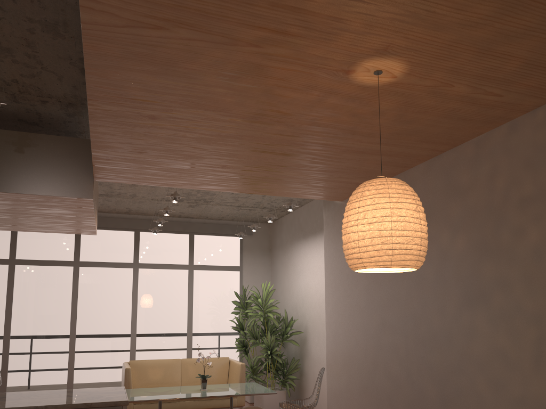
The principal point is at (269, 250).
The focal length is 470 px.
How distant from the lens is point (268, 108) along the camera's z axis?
286 cm

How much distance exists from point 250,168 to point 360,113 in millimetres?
1322

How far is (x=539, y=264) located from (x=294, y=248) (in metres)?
5.72

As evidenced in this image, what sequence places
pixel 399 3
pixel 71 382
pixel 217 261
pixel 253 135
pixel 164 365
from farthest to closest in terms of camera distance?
pixel 217 261, pixel 71 382, pixel 164 365, pixel 253 135, pixel 399 3

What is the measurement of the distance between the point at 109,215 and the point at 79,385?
3.03 metres

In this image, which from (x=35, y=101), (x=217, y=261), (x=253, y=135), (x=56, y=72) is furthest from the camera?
(x=217, y=261)

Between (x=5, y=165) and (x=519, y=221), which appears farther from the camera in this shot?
(x=5, y=165)

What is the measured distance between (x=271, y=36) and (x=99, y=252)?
23.6ft

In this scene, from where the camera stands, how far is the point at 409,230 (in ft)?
6.97

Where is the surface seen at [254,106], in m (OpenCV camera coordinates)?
(-0.09, -0.87, 2.84)

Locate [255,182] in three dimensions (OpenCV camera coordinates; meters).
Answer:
(-0.13, -0.64, 4.47)

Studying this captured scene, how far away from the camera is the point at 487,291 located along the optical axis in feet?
10.4

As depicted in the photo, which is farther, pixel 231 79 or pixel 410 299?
pixel 410 299

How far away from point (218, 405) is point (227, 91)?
17.9 ft

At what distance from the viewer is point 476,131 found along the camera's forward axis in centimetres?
323

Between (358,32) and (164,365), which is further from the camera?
(164,365)

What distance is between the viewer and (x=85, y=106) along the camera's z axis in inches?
166

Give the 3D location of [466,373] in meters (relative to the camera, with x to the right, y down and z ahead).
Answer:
(1.39, 0.87, 3.34)

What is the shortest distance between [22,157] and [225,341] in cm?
566

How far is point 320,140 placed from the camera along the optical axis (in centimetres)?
340

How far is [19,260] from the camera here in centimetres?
807

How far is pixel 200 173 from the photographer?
13.8 ft

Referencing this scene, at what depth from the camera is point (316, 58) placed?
2301mm
